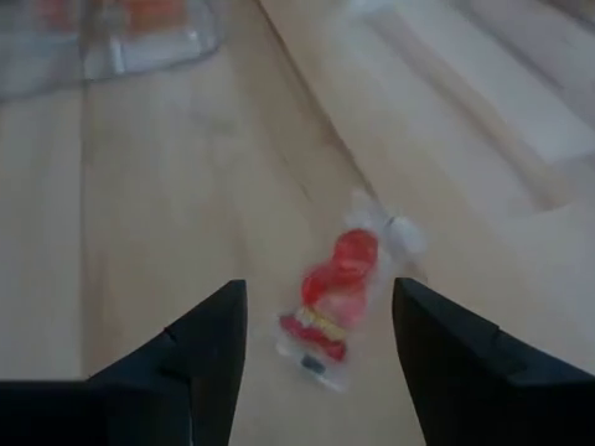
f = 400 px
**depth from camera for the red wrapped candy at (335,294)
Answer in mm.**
162

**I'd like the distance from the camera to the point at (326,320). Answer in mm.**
155

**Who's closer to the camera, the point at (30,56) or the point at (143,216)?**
point at (143,216)

